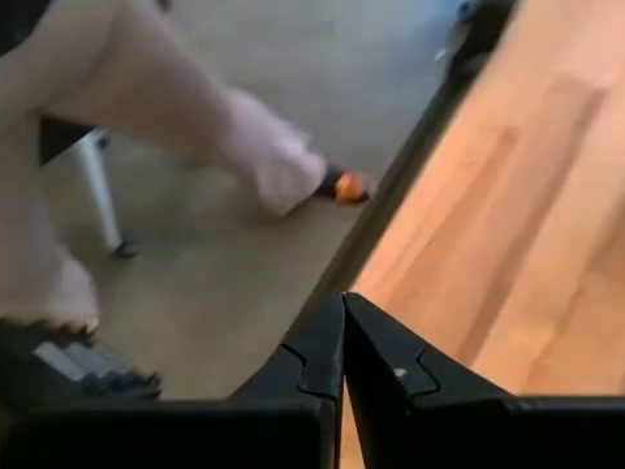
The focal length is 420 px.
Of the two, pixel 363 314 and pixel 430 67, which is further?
pixel 430 67

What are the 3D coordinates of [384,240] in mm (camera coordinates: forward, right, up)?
(301, 51, -4)

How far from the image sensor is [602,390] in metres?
0.27

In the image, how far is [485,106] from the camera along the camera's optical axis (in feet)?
1.09

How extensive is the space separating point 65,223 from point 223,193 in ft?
1.49

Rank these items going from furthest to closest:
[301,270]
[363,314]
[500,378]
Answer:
[301,270] → [500,378] → [363,314]

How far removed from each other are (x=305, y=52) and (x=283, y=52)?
0.07 m

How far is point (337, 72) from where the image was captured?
131.5cm

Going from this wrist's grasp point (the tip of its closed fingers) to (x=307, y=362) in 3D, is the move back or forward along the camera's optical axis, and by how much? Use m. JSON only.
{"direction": "back", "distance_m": 0.042}

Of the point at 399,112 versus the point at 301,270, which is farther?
the point at 399,112

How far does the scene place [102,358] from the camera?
337mm

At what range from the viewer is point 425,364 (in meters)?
0.07

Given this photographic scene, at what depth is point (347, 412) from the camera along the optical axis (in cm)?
27.0

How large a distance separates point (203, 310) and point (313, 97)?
710mm

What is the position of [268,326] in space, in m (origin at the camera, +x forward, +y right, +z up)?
(1.102, -0.114, -0.240)

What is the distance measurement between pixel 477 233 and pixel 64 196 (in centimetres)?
123.0

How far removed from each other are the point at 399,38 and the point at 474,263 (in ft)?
4.06

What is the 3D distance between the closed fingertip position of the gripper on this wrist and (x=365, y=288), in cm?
18.5

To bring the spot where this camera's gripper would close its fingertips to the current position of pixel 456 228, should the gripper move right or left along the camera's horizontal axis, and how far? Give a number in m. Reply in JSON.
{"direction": "right", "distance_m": 0.094}

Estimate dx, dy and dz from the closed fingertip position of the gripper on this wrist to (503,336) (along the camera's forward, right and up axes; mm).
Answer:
(174, 119, -50)

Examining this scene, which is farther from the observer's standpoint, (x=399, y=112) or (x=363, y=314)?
(x=399, y=112)

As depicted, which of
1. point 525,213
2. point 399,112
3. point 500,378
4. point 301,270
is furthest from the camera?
point 399,112

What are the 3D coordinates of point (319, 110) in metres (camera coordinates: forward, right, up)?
(1.280, 0.022, 0.377)

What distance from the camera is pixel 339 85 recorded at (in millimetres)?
1302

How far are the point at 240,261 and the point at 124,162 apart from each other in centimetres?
46.5

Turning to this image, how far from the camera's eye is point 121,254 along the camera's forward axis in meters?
1.15

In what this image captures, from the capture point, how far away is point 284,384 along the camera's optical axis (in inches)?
2.38
